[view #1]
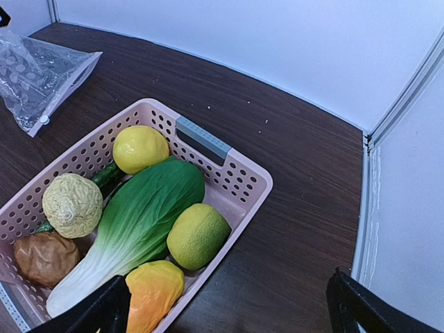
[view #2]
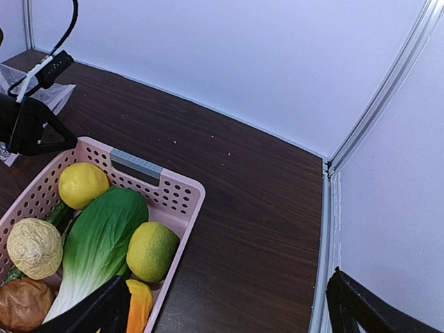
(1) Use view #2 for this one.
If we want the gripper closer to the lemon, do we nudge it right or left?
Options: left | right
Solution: left
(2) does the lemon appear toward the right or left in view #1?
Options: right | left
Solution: left
